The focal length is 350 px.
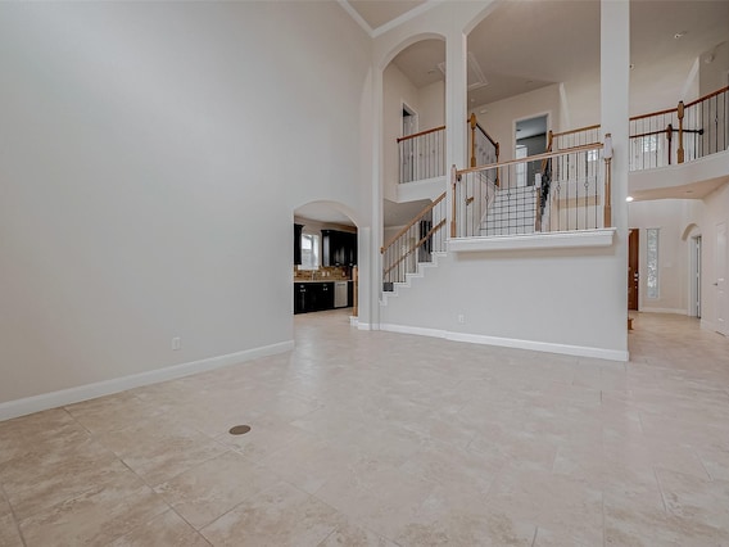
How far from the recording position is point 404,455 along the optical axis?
2.12 m

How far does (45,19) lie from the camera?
8.92ft

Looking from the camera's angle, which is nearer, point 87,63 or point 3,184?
point 3,184

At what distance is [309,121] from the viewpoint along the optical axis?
5.26 metres

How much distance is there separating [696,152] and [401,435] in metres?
8.48

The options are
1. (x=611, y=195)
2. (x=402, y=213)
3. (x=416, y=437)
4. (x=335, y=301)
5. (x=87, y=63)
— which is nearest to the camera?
(x=416, y=437)

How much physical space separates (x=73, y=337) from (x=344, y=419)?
2.46 metres

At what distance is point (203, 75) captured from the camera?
3.89 metres

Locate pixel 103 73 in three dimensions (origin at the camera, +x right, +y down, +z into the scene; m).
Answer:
(-2.42, -1.84, 3.07)

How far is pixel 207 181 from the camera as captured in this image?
3911 millimetres

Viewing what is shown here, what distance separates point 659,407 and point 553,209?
18.7ft

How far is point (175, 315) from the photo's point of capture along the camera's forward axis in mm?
3623

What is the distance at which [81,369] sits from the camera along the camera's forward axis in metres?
2.93

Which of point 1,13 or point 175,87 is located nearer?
point 1,13

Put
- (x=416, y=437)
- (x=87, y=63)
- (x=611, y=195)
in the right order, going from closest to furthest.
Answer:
(x=416, y=437)
(x=87, y=63)
(x=611, y=195)

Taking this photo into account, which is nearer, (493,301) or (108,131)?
(108,131)

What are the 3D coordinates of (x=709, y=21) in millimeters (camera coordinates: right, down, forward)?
(6312, -4639, 6687)

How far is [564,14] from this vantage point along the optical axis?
21.4 feet

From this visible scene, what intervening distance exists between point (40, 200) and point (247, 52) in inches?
119

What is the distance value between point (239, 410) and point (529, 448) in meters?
2.14

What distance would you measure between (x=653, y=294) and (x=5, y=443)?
12.9 metres

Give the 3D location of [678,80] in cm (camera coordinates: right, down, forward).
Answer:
(759, -469, 879)

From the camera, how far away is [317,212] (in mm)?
8334
